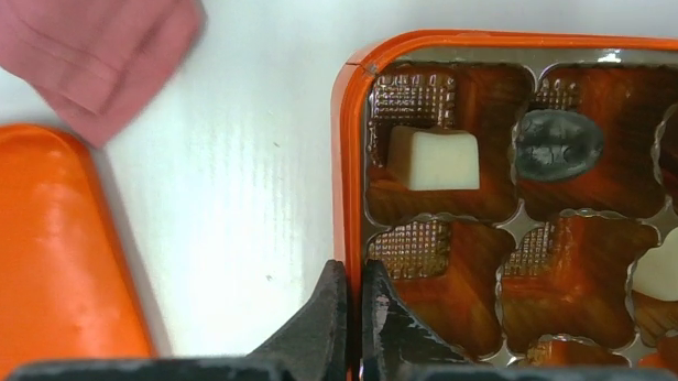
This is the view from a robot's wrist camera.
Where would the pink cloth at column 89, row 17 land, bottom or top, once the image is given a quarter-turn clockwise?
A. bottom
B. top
B
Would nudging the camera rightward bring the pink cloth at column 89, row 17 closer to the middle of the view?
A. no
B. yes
A
